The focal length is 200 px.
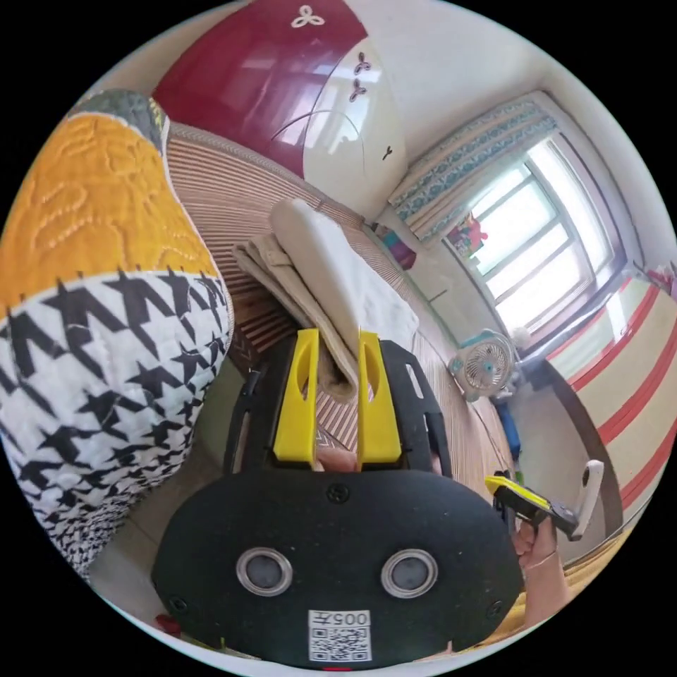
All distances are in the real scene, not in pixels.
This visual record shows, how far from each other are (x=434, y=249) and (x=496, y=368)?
1.334 m

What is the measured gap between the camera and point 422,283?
1.842 metres

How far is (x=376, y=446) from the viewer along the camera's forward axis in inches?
2.60

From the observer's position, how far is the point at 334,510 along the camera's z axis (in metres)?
0.042

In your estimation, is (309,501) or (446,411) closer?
(309,501)

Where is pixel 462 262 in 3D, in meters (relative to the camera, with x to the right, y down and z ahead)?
(1.171, -0.791, 1.650)

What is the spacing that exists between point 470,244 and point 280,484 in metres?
2.293

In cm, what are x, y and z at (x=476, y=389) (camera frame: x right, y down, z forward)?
(70.3, 24.4, 89.0)

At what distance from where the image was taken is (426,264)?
69.50 inches

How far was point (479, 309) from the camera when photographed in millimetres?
1760

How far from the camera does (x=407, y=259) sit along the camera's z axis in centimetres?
179.4

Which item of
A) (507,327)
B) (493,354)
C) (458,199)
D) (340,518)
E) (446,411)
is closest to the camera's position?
(340,518)

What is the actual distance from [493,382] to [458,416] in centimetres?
37.5

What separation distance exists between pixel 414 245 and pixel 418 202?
42.3cm

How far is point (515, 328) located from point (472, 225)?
1.240 m

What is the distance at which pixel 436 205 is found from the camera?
1423 mm

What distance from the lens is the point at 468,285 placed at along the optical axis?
67.55 inches

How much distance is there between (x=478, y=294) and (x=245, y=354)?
2169 mm

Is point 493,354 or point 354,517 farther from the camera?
point 493,354

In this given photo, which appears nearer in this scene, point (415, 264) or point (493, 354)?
point (493, 354)

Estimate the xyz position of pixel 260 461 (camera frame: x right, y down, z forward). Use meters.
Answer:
(-0.029, 0.041, 0.059)

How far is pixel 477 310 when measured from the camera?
176.5 cm

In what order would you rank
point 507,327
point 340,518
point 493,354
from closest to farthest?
point 340,518 → point 493,354 → point 507,327
